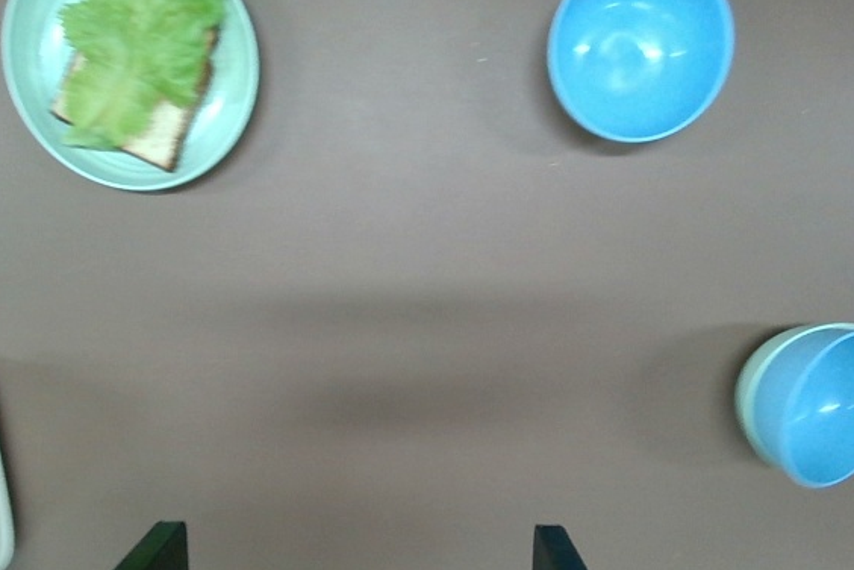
Query: Relative to the TCP, is the blue bowl at (810,366) off to the right?
Result: Yes
Query: Looking down the gripper's axis, how far ahead of the tips is the blue bowl at (810,366)? Use inches.
Result: 11.4
